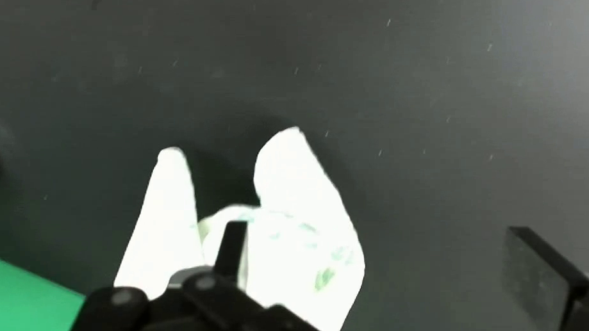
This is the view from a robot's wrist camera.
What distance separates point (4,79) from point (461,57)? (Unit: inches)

14.0 inches

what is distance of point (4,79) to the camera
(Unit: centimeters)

38.3 centimeters

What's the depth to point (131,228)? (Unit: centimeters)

46.3 centimeters

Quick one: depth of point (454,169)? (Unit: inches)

15.1 inches

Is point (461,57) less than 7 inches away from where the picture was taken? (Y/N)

N

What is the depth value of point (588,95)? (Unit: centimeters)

33.6 centimeters

